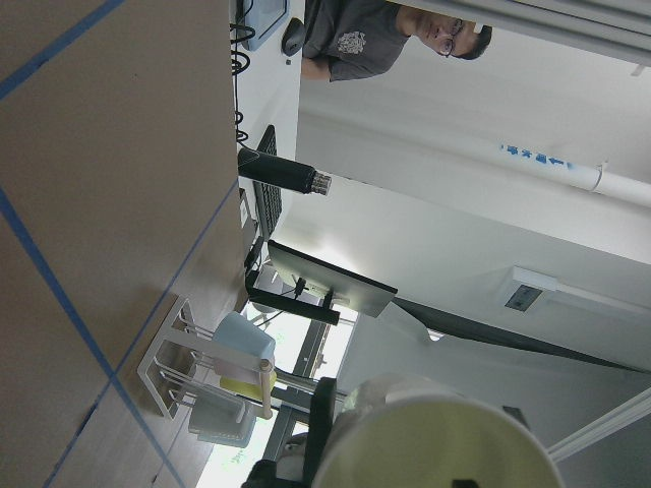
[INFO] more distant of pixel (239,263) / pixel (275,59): Pixel (275,59).
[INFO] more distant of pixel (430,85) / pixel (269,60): Pixel (430,85).
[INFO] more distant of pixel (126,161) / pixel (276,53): Pixel (276,53).
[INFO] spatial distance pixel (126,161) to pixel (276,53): 794 mm.
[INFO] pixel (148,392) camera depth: 734 mm.
